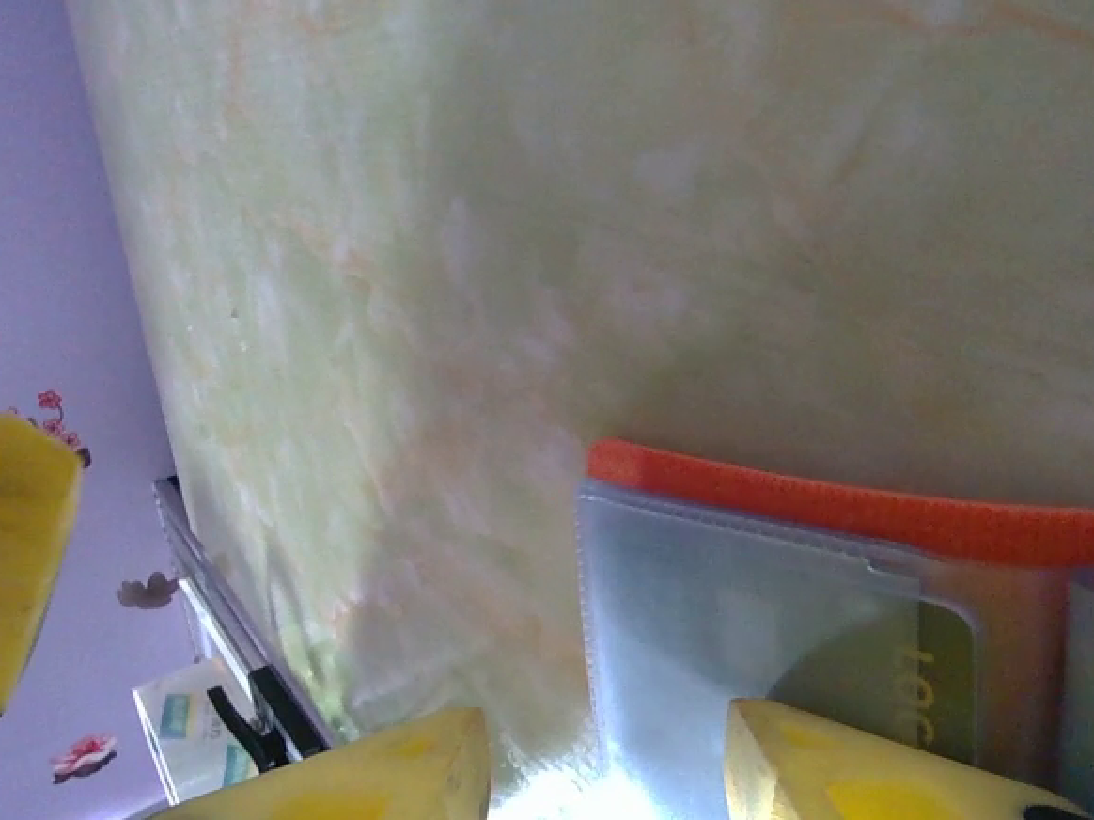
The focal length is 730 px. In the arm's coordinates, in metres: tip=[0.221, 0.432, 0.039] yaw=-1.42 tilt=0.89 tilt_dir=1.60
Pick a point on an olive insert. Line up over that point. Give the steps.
Olive insert: pixel (891, 670)
Where the gripper would land: (715, 675)
Gap right in the picture ≈ 0.025 m
Gap up in the picture ≈ 0.014 m
Picture right, in the arm's axes = (cos(yaw), sin(yaw)) = (cos(-1.42), sin(-1.42)) = (0.150, -0.989)
Picture up, in the arm's axes = (-sin(yaw), cos(yaw)) = (0.989, 0.150)
Move = gap right × picture right + gap up × picture up = 0.025 × (0.150, -0.989) + 0.014 × (0.989, 0.150) = (0.018, -0.023) m
Target = tip + move = (0.221, 0.432) + (0.018, -0.023) = (0.239, 0.409) m
Distance to move = √(0.018² + (-0.023)²) = 0.029 m
Already lined up (within 0.02 m)? 0.029 ≥ 0.02, so no
